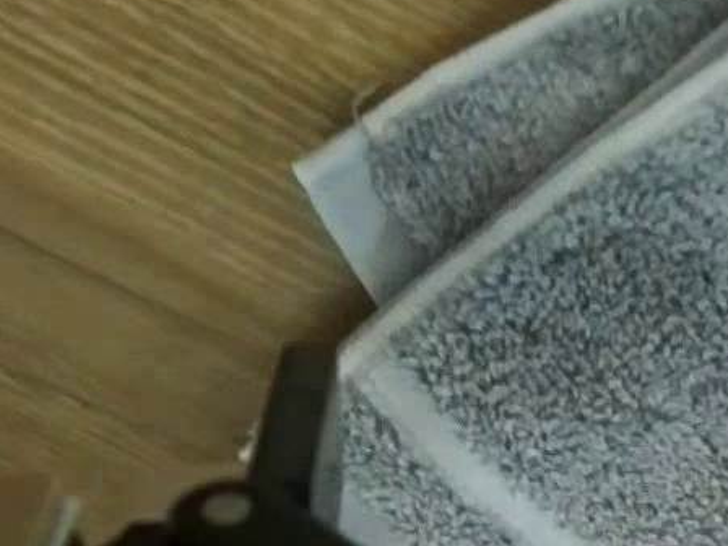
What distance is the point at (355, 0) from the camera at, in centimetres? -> Approximately 22.2 cm.
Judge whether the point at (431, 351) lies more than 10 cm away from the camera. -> Yes.
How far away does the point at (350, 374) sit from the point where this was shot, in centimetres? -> Approximately 23.7 cm.
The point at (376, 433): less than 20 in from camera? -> Yes.
